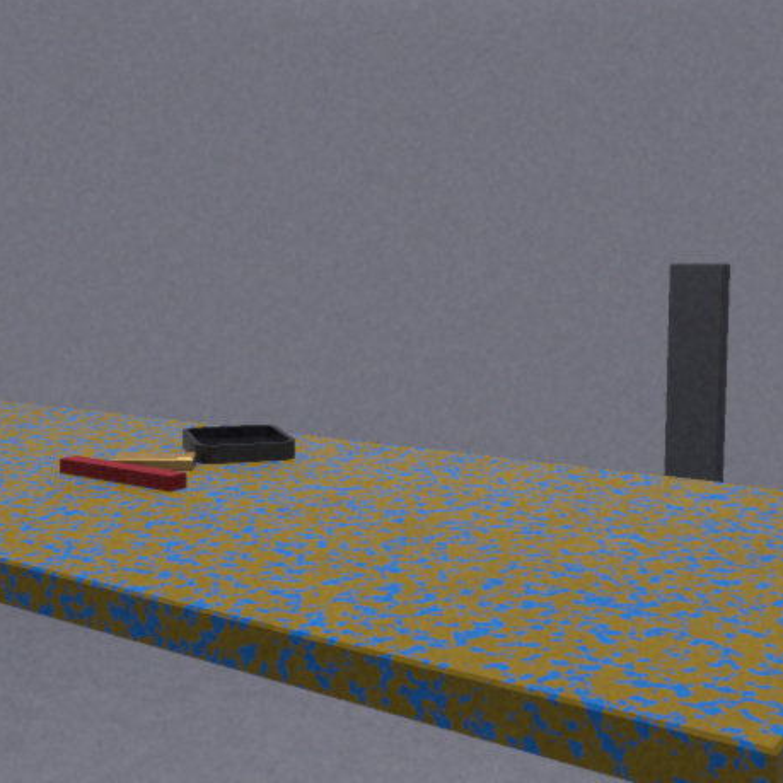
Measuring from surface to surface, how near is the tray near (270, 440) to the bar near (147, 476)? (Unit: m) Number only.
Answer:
0.089
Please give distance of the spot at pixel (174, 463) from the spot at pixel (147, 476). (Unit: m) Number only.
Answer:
0.078
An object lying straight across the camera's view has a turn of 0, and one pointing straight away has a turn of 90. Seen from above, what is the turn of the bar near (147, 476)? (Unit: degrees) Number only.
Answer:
35
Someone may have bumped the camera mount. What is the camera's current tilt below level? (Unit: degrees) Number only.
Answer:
7
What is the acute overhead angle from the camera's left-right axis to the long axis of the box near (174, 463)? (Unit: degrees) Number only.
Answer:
4
